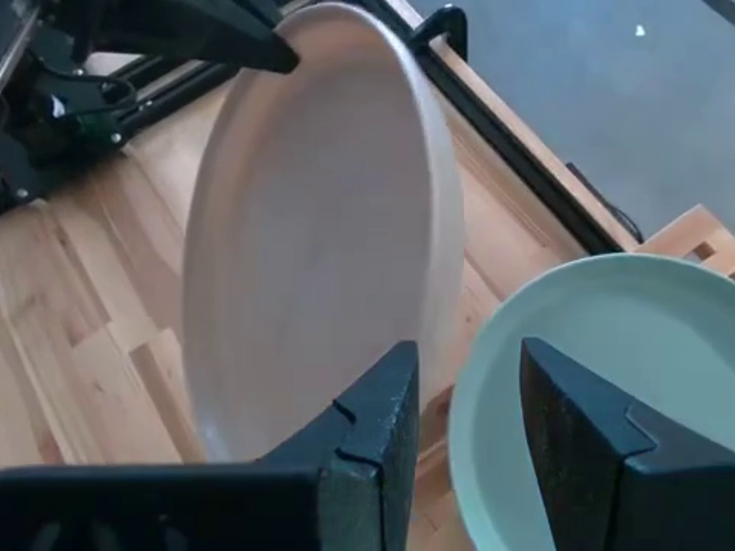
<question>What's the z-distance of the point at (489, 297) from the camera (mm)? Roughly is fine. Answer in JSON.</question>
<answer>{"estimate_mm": 453}</answer>
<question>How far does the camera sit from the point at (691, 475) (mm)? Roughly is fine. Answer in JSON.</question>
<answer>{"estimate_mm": 46}</answer>
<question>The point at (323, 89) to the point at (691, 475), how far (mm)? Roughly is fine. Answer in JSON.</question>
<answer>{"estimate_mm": 194}</answer>
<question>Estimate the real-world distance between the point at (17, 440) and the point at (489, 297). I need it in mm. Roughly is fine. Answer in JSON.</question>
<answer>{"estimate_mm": 447}</answer>
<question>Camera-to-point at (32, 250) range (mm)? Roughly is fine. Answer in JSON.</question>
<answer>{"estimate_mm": 549}</answer>
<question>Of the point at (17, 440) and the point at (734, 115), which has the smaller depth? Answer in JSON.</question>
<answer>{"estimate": "point at (17, 440)"}</answer>
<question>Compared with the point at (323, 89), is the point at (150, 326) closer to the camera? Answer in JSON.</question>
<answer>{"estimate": false}</answer>
